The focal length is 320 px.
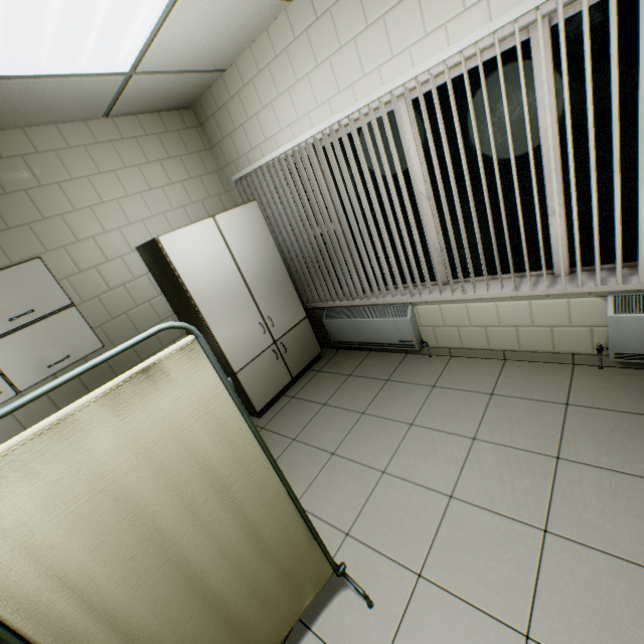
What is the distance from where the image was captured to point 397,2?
212 centimetres

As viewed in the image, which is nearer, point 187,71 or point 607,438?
point 607,438

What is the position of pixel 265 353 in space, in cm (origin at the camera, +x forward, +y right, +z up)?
(361, -64, -35)

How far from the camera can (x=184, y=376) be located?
119cm

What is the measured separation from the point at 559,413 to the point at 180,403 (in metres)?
2.50

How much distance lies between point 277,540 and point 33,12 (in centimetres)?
291

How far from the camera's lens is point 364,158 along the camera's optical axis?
2.99 m

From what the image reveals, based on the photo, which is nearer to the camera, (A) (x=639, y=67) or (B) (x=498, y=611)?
(B) (x=498, y=611)

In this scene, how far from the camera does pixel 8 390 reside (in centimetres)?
222

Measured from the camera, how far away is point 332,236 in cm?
335

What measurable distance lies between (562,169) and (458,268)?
93 centimetres

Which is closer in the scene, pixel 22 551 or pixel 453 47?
pixel 22 551

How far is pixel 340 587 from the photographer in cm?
183

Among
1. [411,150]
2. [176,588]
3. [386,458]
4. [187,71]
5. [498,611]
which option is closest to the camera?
[176,588]

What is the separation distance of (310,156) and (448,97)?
1.21 meters

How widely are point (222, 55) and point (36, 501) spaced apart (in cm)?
344

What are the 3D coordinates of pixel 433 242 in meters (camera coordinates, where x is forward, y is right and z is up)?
(2.96, 1.02, 0.74)

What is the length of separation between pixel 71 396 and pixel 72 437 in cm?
242

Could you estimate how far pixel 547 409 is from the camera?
7.73 ft

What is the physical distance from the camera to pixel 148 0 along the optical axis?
1.89 m

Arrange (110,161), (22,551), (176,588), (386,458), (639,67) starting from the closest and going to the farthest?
(22,551), (176,588), (639,67), (386,458), (110,161)

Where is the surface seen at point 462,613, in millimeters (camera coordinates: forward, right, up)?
(1540, 671, -1393)

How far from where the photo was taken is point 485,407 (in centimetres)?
258
